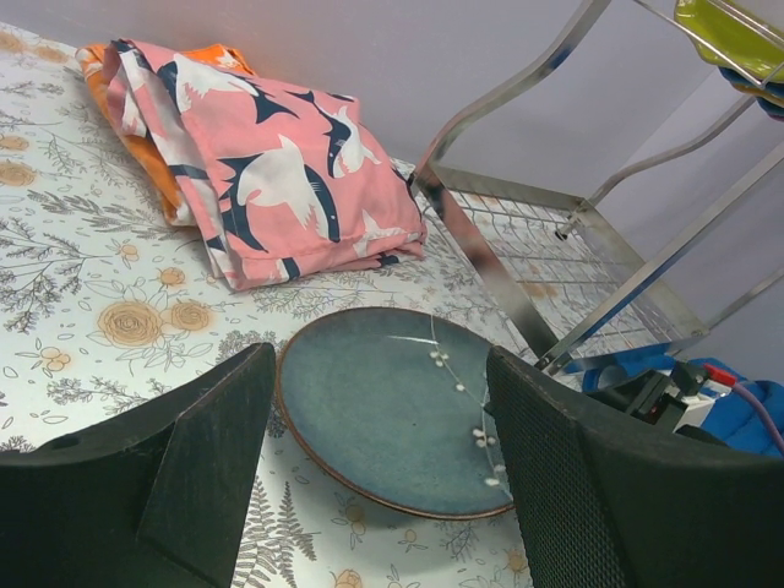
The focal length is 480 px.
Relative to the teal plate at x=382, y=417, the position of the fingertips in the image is higher.
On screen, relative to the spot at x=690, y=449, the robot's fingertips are higher.
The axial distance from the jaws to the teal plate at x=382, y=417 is 8.0 cm.
